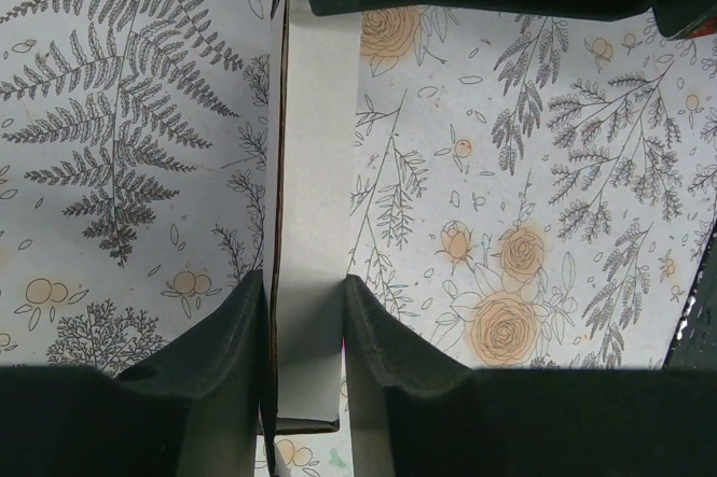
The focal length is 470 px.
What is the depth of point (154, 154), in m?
0.20
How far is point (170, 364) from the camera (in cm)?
7.7
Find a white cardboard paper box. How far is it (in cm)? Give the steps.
Location: (316, 46)
Edge pixels: (267, 196), (349, 200)
Size in pixels = √((349 − 267)² + (200 − 196)²) = 82 px
Actual size ≈ 2.4 cm
Depth = focal length × actual size ÷ size in pixels = 470 × 2.4 ÷ 82 = 13.8 cm
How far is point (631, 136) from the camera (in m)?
0.26
